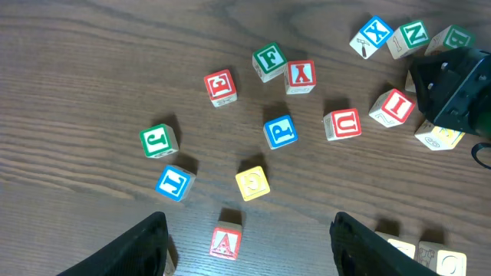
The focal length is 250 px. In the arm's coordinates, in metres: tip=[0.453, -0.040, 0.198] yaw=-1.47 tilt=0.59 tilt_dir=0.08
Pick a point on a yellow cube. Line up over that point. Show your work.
Yellow cube: pixel (251, 179)
Spot straight below the gripper: (242, 192)
Error right in the image: about 0.008 m
Error up in the image: about 0.014 m
Image right, in the arm's axes = (cos(yaw), sin(yaw)) = (cos(-1.47), sin(-1.47)) = (0.101, -0.995)
Image up, in the arm's axes = (-sin(yaw), cos(yaw)) = (0.995, 0.101)
Move = error right * image right + error up * image up = 0.008 * (0.101, -0.995) + 0.014 * (0.995, 0.101) = (0.015, -0.007) m
Goal = tip + move = (0.453, -0.040) + (0.015, -0.007) = (0.468, -0.047) m
Distance to move = sqrt(0.015^2 + (-0.007)^2) = 0.017 m
Lined up before moving (within 0.02 m)? 0.017 < 0.02, so yes
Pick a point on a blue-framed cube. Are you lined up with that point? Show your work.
Blue-framed cube: pixel (280, 131)
Spot straight below the gripper: (242, 192)
Error right in the image: about 0.040 m
Error up in the image: about 0.066 m
Image right, in the arm's axes = (cos(yaw), sin(yaw)) = (cos(-1.47), sin(-1.47)) = (0.101, -0.995)
Image up, in the arm's axes = (-sin(yaw), cos(yaw)) = (0.995, 0.101)
Move = error right * image right + error up * image up = 0.040 * (0.101, -0.995) + 0.066 * (0.995, 0.101) = (0.070, -0.033) m
Goal = tip + move = (0.453, -0.040) + (0.070, -0.033) = (0.523, -0.073) m
Distance to move = sqrt(0.070^2 + (-0.033)^2) = 0.077 m
Lined up (within 0.02 m)? 0.077 >= 0.02, so no
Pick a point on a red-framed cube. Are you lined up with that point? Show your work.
Red-framed cube: pixel (219, 81)
Spot straight below the gripper: (242, 192)
Error right in the image: about -0.029 m
Error up in the image: about 0.122 m
Image right, in the arm's axes = (cos(yaw), sin(yaw)) = (cos(-1.47), sin(-1.47)) = (0.101, -0.995)
Image up, in the arm's axes = (-sin(yaw), cos(yaw)) = (0.995, 0.101)
Move = error right * image right + error up * image up = -0.029 * (0.101, -0.995) + 0.122 * (0.995, 0.101) = (0.118, 0.041) m
Goal = tip + move = (0.453, -0.040) + (0.118, 0.041) = (0.571, 0.001) m
Distance to move = sqrt(0.118^2 + 0.041^2) = 0.125 m
Lined up (within 0.02 m)? 0.125 >= 0.02, so no
